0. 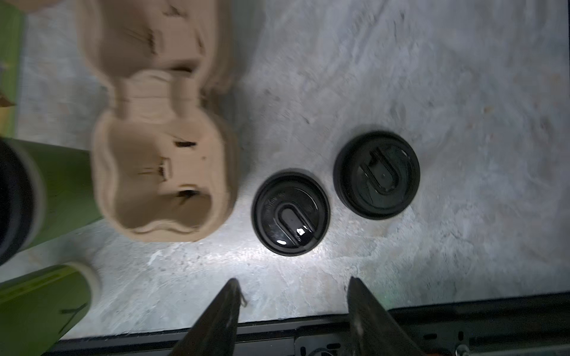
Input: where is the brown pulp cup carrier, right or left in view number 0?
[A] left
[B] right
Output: [A]
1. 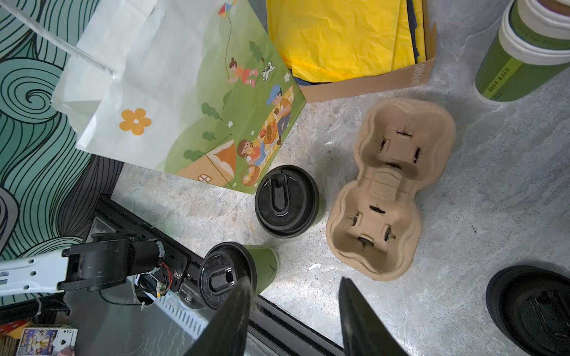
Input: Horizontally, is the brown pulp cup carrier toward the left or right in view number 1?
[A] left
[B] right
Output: [B]
